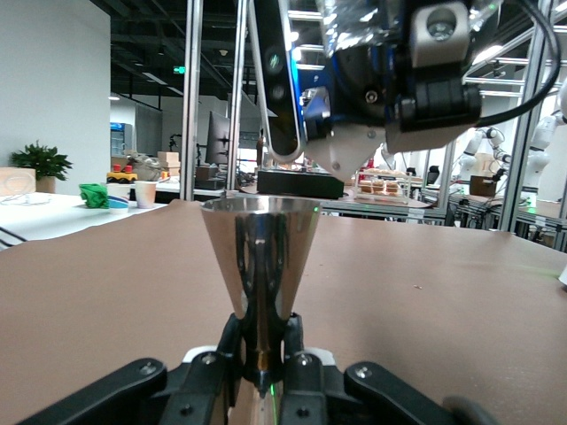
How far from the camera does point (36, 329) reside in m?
0.334

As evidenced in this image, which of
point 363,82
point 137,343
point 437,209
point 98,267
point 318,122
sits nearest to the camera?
point 363,82

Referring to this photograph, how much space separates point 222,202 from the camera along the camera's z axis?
0.437ft

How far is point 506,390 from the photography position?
299 mm

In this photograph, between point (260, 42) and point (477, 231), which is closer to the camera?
point (260, 42)

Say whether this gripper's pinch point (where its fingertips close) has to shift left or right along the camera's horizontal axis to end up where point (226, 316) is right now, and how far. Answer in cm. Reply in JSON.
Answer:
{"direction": "left", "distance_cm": 5.9}

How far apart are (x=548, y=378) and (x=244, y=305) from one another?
35.1 cm

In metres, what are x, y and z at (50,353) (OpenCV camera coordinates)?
(-0.206, 0.120, 0.298)

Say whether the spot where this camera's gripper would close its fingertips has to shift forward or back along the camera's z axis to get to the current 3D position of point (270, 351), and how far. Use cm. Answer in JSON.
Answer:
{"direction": "back", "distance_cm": 3.2}

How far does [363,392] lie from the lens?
0.102m

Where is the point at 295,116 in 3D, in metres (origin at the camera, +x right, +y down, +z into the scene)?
(0.006, -0.067, 0.229)

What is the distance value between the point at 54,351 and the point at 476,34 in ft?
1.293

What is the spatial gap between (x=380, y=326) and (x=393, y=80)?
0.976ft

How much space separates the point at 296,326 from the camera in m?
0.149

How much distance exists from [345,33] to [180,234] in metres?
0.654

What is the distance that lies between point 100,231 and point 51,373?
0.533 meters

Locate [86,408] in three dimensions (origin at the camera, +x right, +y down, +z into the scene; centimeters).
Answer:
(-5.4, 5.2, 9.2)

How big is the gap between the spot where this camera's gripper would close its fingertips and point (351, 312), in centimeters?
29.5

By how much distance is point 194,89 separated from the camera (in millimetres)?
1213

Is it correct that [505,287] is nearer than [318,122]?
No

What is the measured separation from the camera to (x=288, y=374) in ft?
0.364

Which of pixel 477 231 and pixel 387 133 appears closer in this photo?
pixel 387 133

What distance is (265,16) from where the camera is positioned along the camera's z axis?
0.210m

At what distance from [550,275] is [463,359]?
0.483 meters

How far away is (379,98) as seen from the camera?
21.2 cm

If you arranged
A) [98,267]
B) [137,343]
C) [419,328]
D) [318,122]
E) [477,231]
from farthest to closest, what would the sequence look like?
[477,231]
[98,267]
[419,328]
[137,343]
[318,122]

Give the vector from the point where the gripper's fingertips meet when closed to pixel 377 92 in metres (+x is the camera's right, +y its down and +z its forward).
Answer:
(0.067, -0.138, 0.046)
